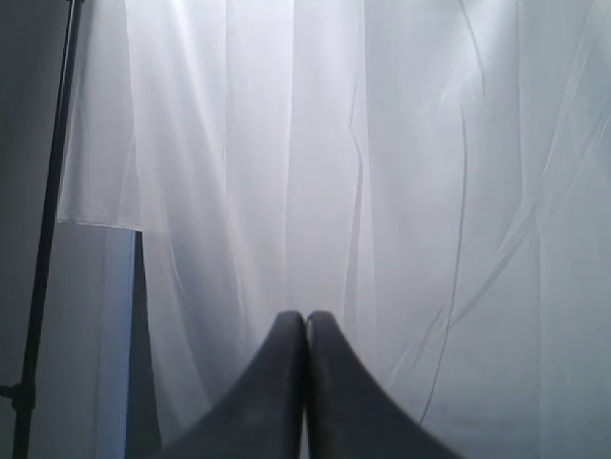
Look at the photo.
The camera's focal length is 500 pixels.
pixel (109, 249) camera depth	99.7 cm
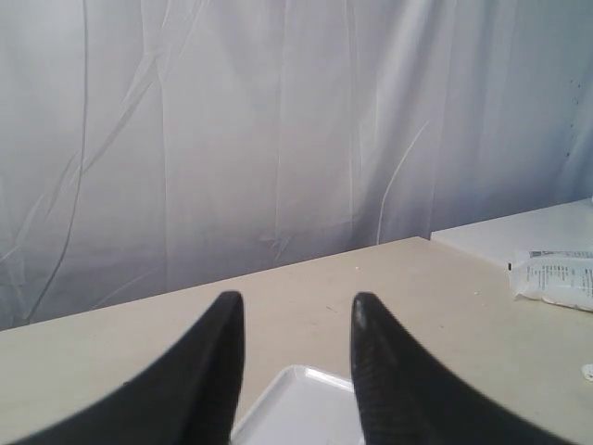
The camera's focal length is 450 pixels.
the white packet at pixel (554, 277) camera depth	80.7 cm
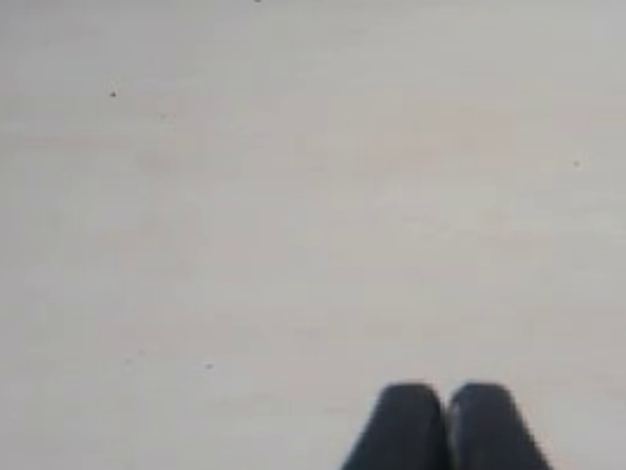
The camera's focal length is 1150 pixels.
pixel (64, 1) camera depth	69.5 cm
